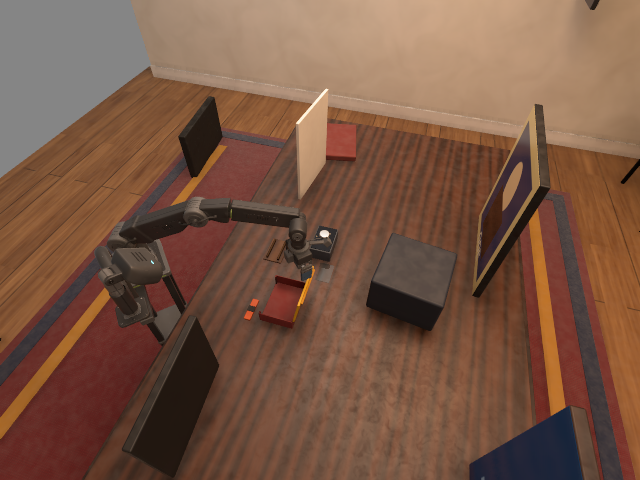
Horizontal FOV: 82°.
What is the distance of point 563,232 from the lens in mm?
2740

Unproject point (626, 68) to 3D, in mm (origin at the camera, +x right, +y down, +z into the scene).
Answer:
(2442, -1366, 2939)

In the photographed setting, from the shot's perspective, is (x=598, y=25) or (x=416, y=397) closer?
(x=416, y=397)

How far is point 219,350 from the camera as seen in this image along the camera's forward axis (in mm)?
1306

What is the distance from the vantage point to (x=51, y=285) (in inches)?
93.79

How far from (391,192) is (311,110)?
583mm

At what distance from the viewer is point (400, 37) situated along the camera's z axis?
3.23 meters

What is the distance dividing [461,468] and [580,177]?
3.07 metres

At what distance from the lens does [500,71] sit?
10.530 feet

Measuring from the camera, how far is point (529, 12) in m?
2.85

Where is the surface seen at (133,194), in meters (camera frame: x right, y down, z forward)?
(-1.494, -0.364, 2.955)

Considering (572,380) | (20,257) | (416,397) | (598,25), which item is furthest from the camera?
(598,25)

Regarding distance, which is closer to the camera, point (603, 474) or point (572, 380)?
point (603, 474)

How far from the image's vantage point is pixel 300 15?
3334mm

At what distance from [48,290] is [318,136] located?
6.563 feet

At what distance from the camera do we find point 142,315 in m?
0.81

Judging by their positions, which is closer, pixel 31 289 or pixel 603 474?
pixel 603 474

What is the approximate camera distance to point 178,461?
1.06 metres

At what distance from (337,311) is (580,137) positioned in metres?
3.30

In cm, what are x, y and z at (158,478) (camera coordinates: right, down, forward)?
(-46.1, 68.1, 105.3)

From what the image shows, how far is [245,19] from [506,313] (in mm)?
3460

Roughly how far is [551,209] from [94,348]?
10.890ft

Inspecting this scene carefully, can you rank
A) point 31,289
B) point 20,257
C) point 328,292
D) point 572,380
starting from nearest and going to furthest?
point 328,292 < point 572,380 < point 31,289 < point 20,257
